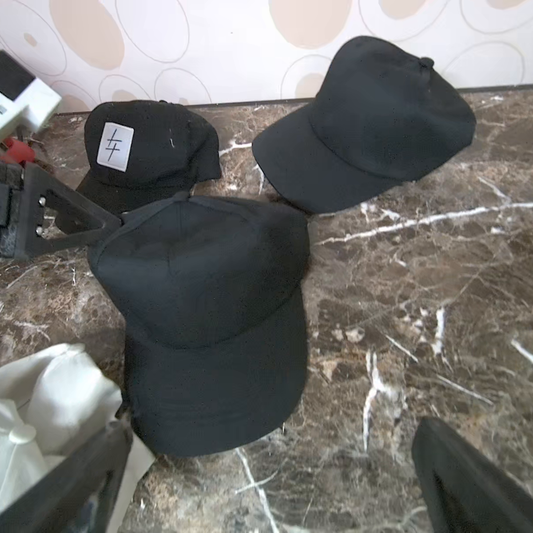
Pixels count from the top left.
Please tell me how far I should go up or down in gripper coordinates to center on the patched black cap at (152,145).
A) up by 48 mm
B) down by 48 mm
A
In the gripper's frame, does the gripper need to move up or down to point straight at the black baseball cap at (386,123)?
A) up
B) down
A
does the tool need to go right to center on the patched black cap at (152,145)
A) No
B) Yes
A
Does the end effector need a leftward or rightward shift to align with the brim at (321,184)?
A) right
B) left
A
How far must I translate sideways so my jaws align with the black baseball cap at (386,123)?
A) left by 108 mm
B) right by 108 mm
B
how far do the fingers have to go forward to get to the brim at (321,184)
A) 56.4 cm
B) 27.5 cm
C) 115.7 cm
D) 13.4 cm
B
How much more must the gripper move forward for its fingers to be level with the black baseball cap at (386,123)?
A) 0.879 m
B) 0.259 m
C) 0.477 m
B
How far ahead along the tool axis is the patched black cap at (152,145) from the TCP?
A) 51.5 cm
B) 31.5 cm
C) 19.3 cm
B
